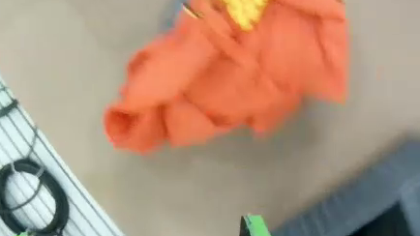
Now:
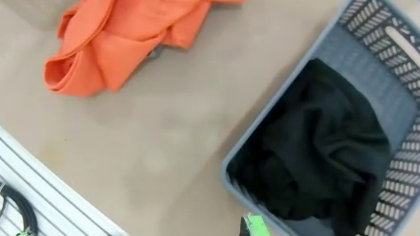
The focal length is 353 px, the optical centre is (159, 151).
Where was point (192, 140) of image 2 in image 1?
[240, 214]
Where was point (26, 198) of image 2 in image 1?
[63, 188]
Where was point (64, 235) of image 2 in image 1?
[92, 228]
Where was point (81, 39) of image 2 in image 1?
[154, 98]
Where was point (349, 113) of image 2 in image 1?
out of view
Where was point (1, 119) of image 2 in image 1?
[50, 135]
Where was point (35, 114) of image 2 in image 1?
[87, 142]
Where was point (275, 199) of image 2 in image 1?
out of view
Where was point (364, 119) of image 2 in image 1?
out of view
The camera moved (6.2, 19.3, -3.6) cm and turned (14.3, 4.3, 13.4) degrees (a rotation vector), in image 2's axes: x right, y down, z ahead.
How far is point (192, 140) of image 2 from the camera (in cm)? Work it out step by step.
In image 1: (240, 214)
Lens distortion: small
Without the rotation = (240, 214) rotated by (-14.3, -4.3, -13.4) degrees = (241, 289)
Disparity in y = 289 - 140 = 149 px
Pixels from centre = 289 - 151 = 138 px
Depth = (focal length * move down - pixels from centre * move ahead) / disparity = (353 * 19.3 - 138 * (-3.6)) / 149 = (6812.9 - (-496.8)) / 149 = 7309.7 / 149 = 49.1 cm
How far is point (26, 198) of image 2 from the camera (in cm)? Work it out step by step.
In image 1: (63, 188)
Lens distortion: too large to triangulate
Depth ~ 66.0 cm
